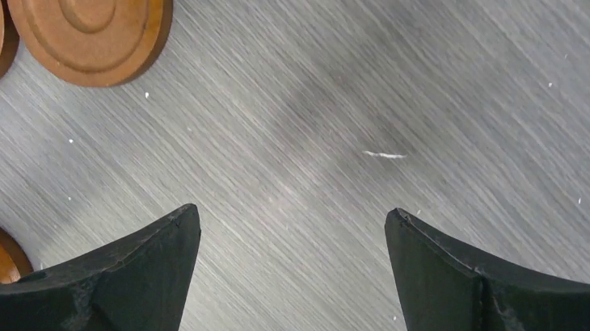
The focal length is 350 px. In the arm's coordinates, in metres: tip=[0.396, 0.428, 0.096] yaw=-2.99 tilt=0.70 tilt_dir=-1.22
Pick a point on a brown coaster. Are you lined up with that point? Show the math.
Brown coaster: pixel (92, 17)
Where the gripper would land if lowered straight down: (314, 175)
Gap right in the picture: about -0.141 m
Gap up in the picture: about 0.099 m
Picture right, in the arm's axes = (cos(yaw), sin(yaw)) = (cos(-2.99), sin(-2.99)) = (-0.989, -0.151)
Picture up, in the arm's axes = (-sin(yaw), cos(yaw)) = (0.151, -0.989)
Move = gap right * picture right + gap up * picture up = -0.141 * (-0.989, -0.151) + 0.099 * (0.151, -0.989) = (0.154, -0.077) m
Goal = tip + move = (0.396, 0.428) + (0.154, -0.077) = (0.550, 0.351) m
Length of the move = sqrt(0.154^2 + (-0.077)^2) = 0.172 m
Lined up (within 0.02 m)? 0.172 >= 0.02, so no
